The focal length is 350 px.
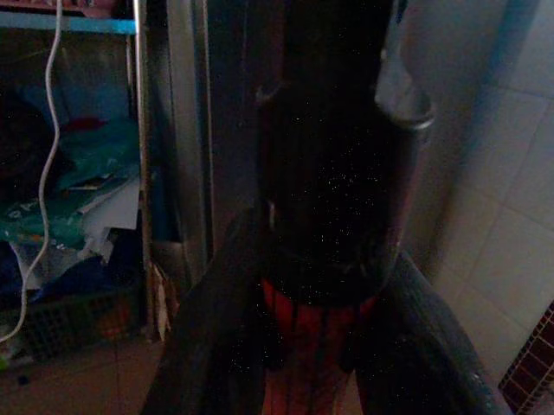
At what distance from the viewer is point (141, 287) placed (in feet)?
2.864

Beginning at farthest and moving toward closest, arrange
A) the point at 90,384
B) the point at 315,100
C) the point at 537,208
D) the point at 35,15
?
the point at 90,384 → the point at 537,208 → the point at 35,15 → the point at 315,100

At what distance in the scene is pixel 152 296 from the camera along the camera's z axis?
89.6 cm

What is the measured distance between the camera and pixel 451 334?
5.7 centimetres

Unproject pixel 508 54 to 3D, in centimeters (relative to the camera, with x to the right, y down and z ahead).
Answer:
(48.2, -32.1, 74.1)

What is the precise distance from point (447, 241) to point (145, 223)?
771mm

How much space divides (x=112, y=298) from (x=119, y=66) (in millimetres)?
605

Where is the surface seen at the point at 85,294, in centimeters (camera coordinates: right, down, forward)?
(-44.0, 19.8, 79.8)

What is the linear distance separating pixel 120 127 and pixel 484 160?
876mm

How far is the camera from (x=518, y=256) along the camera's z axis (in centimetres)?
78.0

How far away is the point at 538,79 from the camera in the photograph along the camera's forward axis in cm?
69.8

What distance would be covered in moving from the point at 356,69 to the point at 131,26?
698mm

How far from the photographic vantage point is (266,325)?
6.7 centimetres

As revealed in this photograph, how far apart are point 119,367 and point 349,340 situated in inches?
40.89

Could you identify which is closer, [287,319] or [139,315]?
[287,319]

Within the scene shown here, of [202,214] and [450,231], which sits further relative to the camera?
[450,231]

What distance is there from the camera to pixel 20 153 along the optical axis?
2.159 ft

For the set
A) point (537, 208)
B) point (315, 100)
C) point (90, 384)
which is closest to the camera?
point (315, 100)

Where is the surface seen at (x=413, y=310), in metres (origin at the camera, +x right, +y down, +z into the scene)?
(0.022, 0.017, 0.059)

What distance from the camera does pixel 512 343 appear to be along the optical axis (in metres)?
0.820

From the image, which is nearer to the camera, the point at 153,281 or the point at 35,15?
the point at 35,15

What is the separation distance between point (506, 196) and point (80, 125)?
3.468ft

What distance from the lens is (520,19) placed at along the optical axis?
2.323ft
